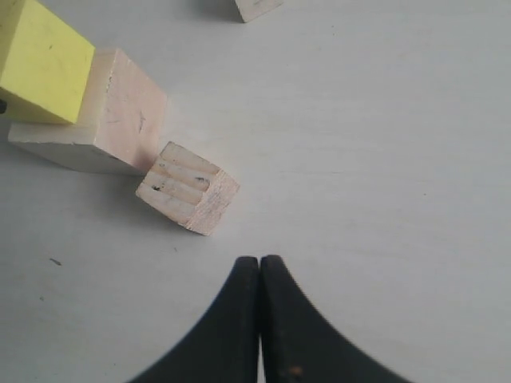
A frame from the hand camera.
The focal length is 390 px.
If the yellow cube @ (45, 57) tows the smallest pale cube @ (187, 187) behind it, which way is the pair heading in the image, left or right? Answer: left
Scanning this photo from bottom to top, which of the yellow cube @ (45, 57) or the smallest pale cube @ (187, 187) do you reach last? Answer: the yellow cube
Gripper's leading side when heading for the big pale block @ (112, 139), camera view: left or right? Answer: left
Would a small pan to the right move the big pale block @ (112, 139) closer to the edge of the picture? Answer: yes
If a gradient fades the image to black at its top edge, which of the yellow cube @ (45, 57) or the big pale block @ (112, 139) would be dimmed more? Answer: the yellow cube
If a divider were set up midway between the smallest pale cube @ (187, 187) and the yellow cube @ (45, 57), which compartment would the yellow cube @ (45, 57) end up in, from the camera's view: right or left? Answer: left
